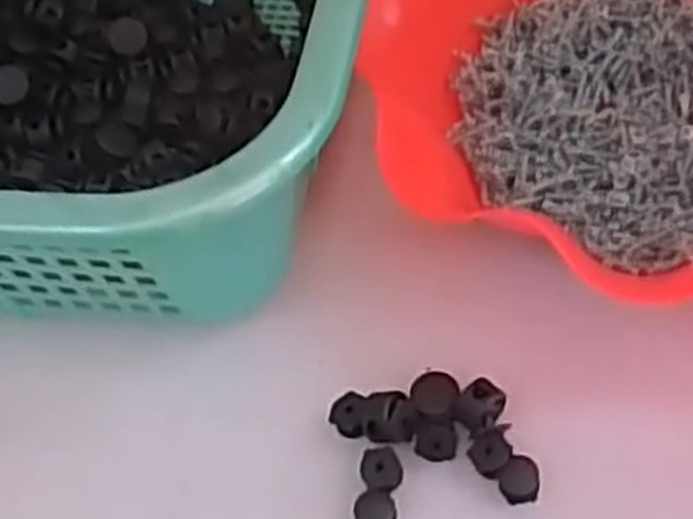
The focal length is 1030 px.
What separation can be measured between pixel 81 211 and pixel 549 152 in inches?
6.86

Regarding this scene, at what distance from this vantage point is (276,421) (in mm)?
354

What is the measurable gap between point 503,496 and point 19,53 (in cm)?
28.3

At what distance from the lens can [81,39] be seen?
0.46m

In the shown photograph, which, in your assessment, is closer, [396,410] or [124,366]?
[396,410]

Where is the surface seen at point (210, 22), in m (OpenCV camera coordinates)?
(-0.059, -0.103, 0.451)

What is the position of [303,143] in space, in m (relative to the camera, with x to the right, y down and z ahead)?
(-0.012, -0.033, 0.292)

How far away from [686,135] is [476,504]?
15.4 centimetres

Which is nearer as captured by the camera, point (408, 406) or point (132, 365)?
point (408, 406)

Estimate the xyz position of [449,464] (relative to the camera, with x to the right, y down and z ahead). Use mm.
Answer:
(34, 66, 333)

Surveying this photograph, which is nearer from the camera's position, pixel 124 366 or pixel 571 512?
pixel 571 512

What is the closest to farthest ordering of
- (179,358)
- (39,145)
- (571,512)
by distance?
(571,512), (179,358), (39,145)

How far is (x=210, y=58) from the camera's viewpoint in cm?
44.0

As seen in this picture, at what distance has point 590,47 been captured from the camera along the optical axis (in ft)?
1.35

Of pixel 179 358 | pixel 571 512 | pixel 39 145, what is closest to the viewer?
pixel 571 512

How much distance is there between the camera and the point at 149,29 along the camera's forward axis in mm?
450

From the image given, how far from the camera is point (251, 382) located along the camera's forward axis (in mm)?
366

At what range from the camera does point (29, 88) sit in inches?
17.04

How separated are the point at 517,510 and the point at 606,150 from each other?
0.14m

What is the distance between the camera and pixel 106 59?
0.45m

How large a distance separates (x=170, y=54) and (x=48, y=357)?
0.14 metres

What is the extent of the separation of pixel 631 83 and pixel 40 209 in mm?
235

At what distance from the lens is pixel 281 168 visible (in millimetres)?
289
